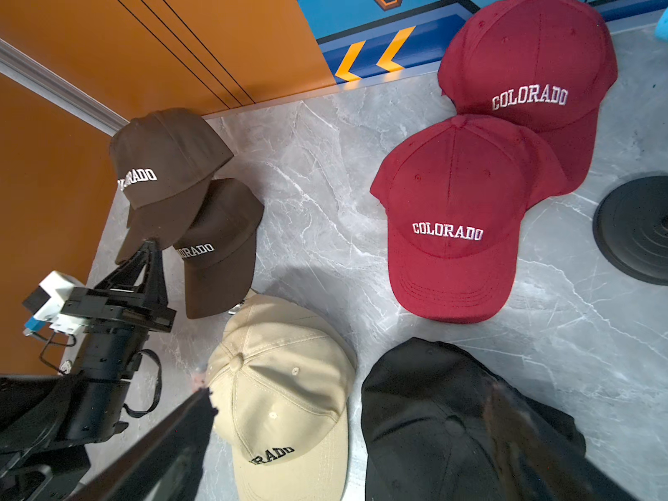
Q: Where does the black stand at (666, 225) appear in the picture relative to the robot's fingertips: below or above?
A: Above
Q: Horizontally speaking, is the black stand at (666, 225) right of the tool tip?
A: Yes
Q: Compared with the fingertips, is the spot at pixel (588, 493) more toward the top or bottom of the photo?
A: Bottom
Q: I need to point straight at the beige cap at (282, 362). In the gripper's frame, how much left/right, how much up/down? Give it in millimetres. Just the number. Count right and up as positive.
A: (-78, -161)
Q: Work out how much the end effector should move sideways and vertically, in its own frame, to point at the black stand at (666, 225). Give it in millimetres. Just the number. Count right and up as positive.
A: (326, -25)
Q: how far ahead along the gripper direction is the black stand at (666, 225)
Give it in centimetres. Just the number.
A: 20.9
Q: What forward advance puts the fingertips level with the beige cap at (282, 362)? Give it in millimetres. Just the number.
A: 162
